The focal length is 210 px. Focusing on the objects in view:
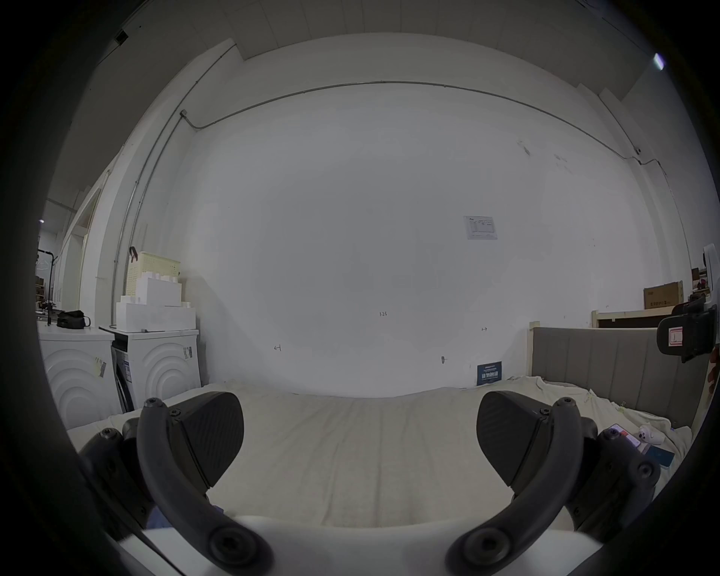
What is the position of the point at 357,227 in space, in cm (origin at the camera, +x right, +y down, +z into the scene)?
(-2.1, -37.0, 125.6)

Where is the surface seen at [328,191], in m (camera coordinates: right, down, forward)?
(-0.212, -0.645, 1.305)

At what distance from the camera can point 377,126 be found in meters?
1.360

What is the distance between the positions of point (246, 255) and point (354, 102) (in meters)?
1.626

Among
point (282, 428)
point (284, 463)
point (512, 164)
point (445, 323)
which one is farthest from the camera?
point (512, 164)

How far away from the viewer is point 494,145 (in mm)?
1274

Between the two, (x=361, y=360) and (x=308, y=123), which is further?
(x=308, y=123)

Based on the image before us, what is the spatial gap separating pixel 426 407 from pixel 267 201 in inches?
62.61

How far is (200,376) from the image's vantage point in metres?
1.101

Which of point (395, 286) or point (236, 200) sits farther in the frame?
point (236, 200)

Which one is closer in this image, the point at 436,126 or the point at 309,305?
the point at 309,305

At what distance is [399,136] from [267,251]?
4.209 feet

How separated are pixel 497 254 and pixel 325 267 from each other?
108.5cm

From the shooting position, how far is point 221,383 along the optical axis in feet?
3.510

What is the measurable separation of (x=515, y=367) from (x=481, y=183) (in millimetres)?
1268

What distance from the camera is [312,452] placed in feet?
1.733

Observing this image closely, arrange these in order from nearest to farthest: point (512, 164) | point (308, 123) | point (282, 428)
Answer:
point (282, 428)
point (512, 164)
point (308, 123)

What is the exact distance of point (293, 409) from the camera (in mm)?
866

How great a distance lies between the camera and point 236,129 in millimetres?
1501

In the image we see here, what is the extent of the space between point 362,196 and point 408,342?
939mm

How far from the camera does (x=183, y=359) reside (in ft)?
3.215

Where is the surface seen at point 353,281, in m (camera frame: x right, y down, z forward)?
(-0.042, -0.039, 1.217)

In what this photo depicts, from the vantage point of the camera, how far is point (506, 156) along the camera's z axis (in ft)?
4.111
